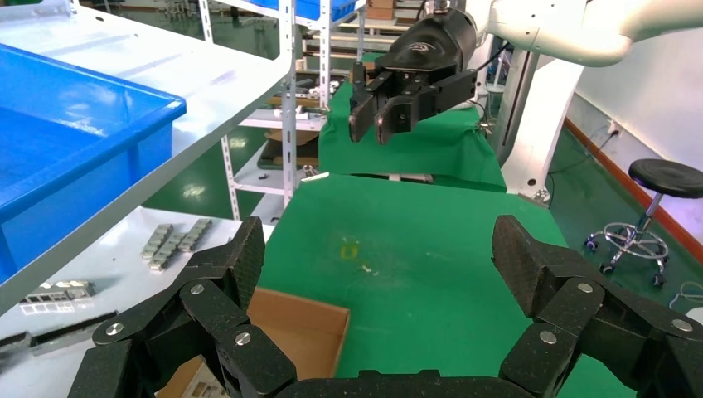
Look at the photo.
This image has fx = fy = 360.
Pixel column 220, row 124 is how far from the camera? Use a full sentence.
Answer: Along the camera's viewing axis, pixel column 220, row 124 is 46.4 centimeters out.
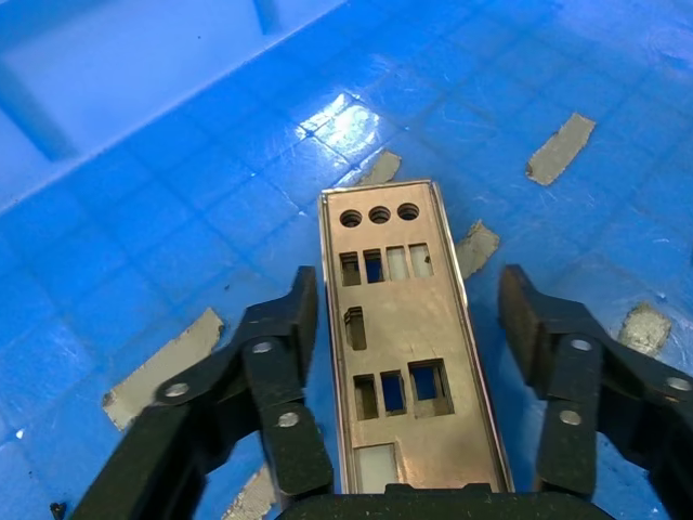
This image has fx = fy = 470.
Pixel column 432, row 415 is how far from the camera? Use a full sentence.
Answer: Along the camera's viewing axis, pixel column 432, row 415 is 14.2 centimeters out.
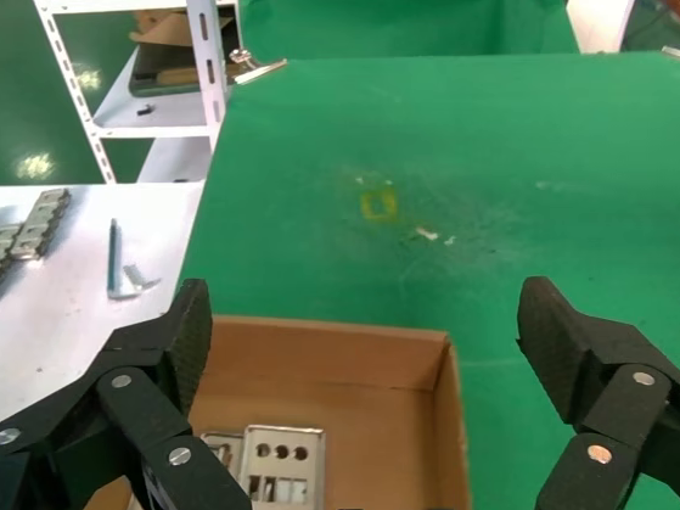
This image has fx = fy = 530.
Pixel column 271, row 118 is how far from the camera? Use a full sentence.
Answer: Along the camera's viewing axis, pixel column 271, row 118 is 57.8 centimeters out.
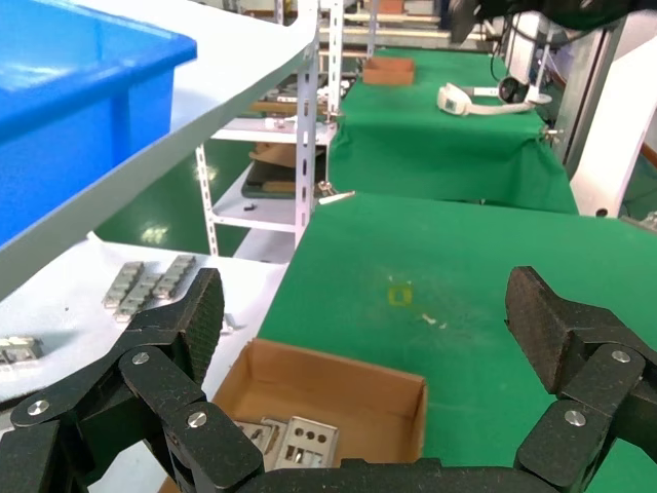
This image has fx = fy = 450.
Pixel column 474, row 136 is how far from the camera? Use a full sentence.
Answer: Along the camera's viewing axis, pixel column 474, row 136 is 126.6 centimeters out.
